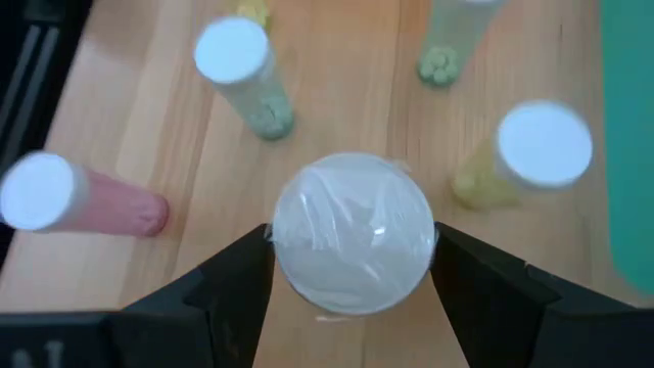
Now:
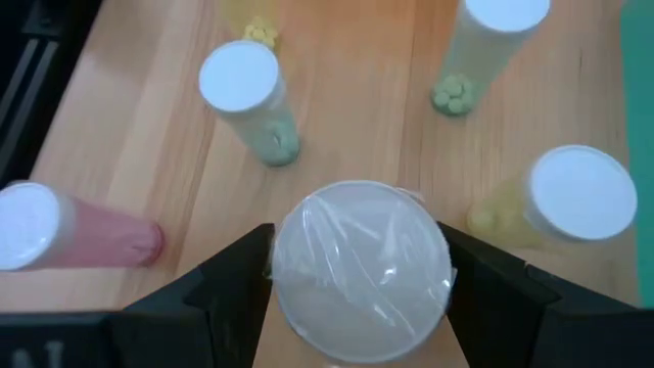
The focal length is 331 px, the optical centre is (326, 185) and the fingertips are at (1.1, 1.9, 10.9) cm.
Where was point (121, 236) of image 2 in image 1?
[129, 206]
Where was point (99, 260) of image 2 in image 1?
[110, 227]
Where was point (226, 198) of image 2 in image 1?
[225, 171]
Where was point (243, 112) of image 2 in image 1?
[237, 84]
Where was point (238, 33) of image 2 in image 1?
[230, 11]
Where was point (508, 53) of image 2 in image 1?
[483, 24]
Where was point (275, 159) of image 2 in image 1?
[270, 133]
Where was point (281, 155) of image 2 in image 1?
[276, 129]
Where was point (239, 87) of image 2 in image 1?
[232, 59]
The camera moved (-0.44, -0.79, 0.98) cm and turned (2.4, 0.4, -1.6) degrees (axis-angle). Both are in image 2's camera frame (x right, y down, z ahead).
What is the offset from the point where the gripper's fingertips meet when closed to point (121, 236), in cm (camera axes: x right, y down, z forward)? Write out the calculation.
In image 1: (129, 206)
Lens distortion: small
Without the rotation = (129, 206) rotated by (-2.4, -0.4, 1.6) degrees = (125, 214)
Shift in y = 214 - 236 = -22 px
Pixels from centre = 214 - 185 = 29 px
Depth = (focal length * move down - pixels from centre * move ahead) / shift = (331 * (-0.79) - 29 * 0.98) / (-22) = (-261.49 - 28.42) / (-22) = -289.91 / (-22) = 13.2 cm
Right of the camera = (x - centre x) * depth / focal length = (121 - 326) * 13.2 / 331 = -8.2 cm
Down from the camera = (y - centre y) * depth / focal length = (236 - 185) * 13.2 / 331 = 2.0 cm
Offset = (right, down, depth) - fingertips = (-8.2, 2.0, 13.2) - (1.1, 1.9, 10.9) = (-9.3, 0.1, 2.3) cm
Between the fingers? no
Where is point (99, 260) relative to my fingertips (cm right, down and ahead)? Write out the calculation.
In image 1: (110, 227)
Lens distortion: small
Without the rotation = (110, 227) rotated by (-2.4, -0.4, 1.6) degrees = (104, 235)
Shift in y = 235 - 260 = -25 px
Pixels from centre = 235 - 185 = 50 px
Depth = (focal length * move down - pixels from centre * move ahead) / shift = (331 * (-0.79) - 50 * 0.98) / (-25) = (-261.49 - 49) / (-25) = -310.49 / (-25) = 12.4 cm
Right of the camera = (x - centre x) * depth / focal length = (99 - 326) * 12.4 / 331 = -8.5 cm
Down from the camera = (y - centre y) * depth / focal length = (260 - 185) * 12.4 / 331 = 2.8 cm
Offset = (right, down, depth) - fingertips = (-8.5, 2.8, 12.4) - (1.1, 1.9, 10.9) = (-9.6, 0.9, 1.5) cm
Between the fingers? no
